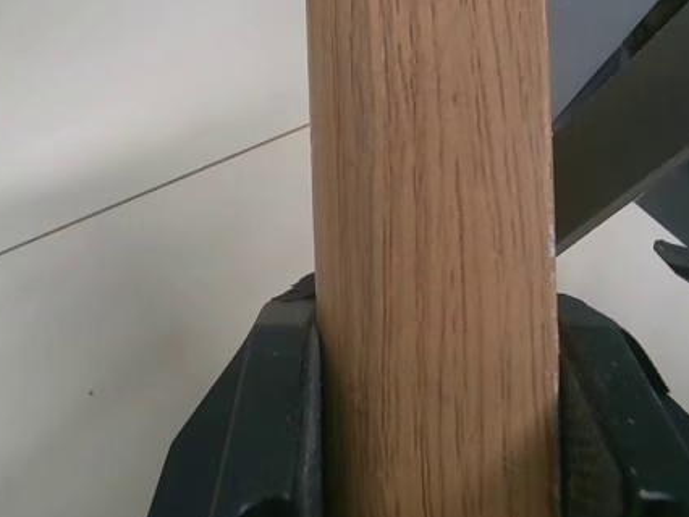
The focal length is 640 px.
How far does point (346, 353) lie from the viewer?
77 mm

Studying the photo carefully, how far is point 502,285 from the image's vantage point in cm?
7.5

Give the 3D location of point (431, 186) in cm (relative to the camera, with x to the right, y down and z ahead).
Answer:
(1.0, -0.9, 7.6)

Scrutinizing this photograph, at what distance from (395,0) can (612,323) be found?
51mm

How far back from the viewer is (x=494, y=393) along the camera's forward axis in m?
0.073

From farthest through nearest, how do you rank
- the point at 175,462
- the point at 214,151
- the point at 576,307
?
the point at 214,151, the point at 576,307, the point at 175,462

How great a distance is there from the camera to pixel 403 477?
0.073m

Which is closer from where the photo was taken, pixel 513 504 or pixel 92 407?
pixel 513 504

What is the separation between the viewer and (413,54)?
0.079 meters

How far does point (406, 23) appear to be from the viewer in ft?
0.259

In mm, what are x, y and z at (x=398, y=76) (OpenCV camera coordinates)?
(7, -23, 78)

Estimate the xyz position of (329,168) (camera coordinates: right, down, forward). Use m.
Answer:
(-0.002, -0.012, 0.083)

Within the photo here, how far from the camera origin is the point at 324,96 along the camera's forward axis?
3.36 inches

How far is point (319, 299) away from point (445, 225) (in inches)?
0.81

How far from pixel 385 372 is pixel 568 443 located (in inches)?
0.89

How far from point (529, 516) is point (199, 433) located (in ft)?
0.127

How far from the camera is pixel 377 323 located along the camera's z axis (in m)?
0.074

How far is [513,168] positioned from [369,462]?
39 millimetres

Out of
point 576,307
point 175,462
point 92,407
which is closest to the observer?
point 175,462

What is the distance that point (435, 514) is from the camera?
72mm

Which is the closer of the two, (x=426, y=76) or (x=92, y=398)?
(x=426, y=76)

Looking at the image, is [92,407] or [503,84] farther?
[92,407]
